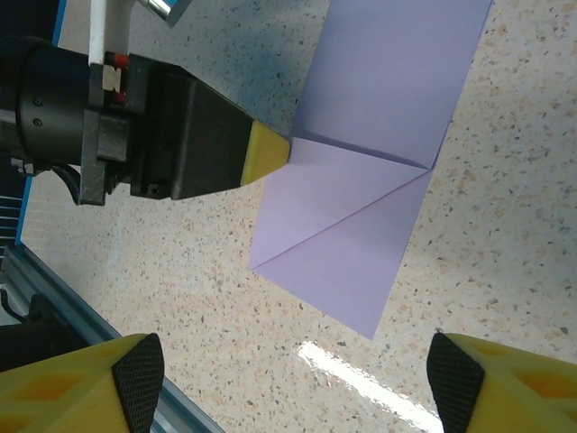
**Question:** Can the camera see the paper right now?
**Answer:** yes

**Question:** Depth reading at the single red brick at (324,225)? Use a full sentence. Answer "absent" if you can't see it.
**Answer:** absent

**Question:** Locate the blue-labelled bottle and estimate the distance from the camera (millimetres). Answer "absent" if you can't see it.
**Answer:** absent

